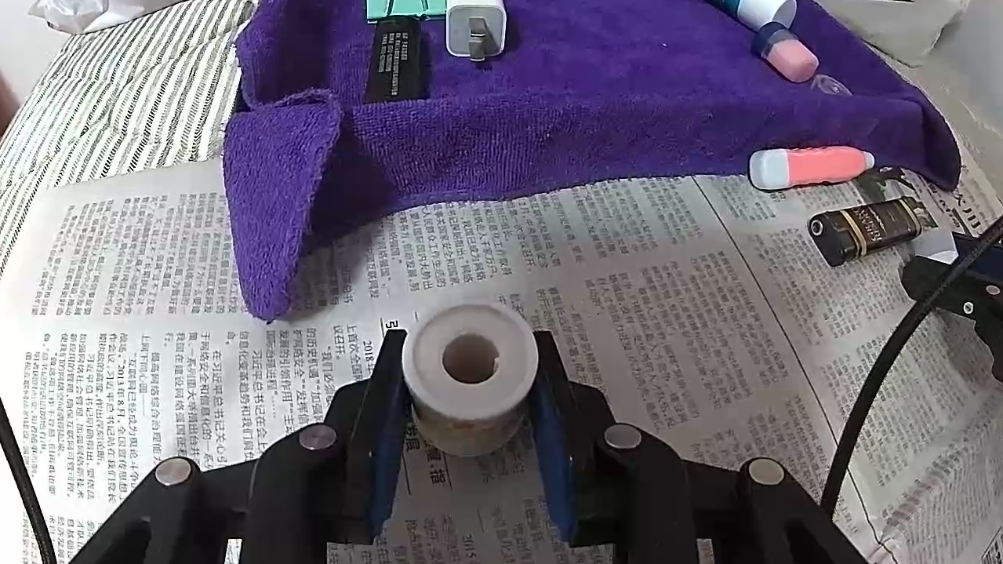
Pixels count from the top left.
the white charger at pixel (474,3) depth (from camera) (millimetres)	191
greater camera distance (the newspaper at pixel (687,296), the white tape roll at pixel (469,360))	newspaper
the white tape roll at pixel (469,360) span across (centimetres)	2.7
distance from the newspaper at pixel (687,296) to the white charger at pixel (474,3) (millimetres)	145
